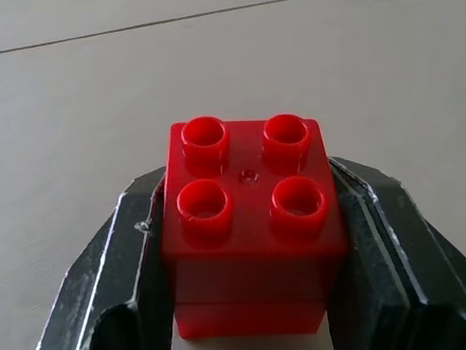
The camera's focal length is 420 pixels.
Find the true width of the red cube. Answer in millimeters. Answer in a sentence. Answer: The red cube measures 30 millimetres across.
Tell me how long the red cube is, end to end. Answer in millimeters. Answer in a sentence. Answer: In real life, the red cube is about 44 millimetres long.
